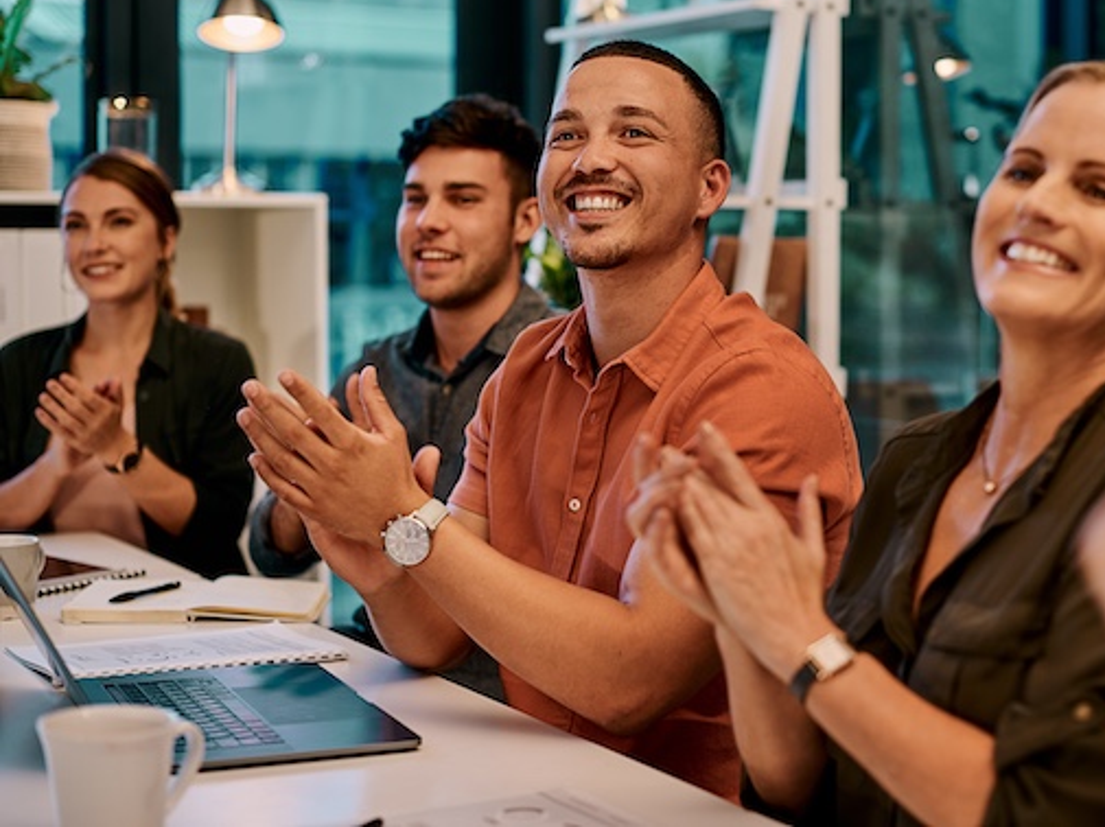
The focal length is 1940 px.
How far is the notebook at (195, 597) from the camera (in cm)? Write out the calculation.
Edge pixels: (67, 602), (328, 600)
Actual span ≈ 29.1 cm
Span in pixels = sqrt((328 - 67)^2 + (602 - 600)^2) = 261 px
Depth = focal length * actual span / span in pixels = 1940 * 29.1 / 261 = 216.3 cm
